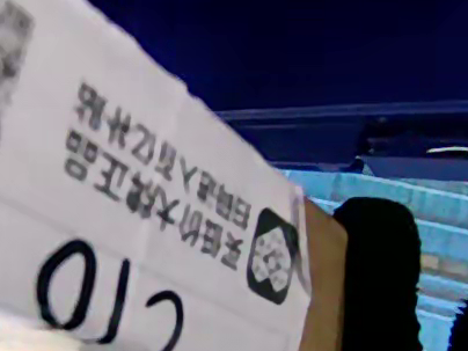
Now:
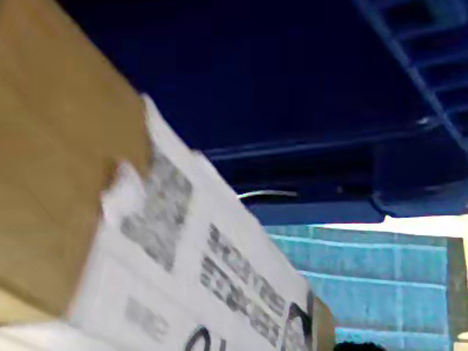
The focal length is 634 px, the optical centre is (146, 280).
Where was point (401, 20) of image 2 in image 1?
out of view
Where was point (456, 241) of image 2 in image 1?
out of view
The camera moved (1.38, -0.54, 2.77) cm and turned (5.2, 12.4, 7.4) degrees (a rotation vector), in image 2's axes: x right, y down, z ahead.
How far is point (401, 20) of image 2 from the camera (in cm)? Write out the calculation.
Match in image 1: out of view, so can't triangulate
Depth ≈ 9.1 cm
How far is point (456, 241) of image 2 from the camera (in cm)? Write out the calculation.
Match in image 1: out of view, so can't triangulate
Depth ≈ 30.5 cm
